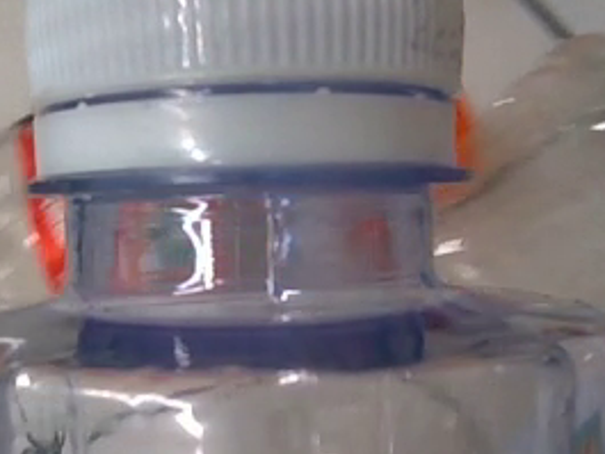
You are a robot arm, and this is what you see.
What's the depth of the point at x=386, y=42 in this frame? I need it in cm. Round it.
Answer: 7
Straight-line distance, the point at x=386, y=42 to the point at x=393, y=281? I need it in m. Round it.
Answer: 0.02
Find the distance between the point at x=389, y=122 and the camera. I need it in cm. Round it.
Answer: 7
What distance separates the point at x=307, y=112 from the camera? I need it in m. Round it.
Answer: 0.07
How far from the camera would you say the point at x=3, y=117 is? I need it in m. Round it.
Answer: 0.29
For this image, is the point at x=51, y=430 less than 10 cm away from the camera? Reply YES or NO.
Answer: YES
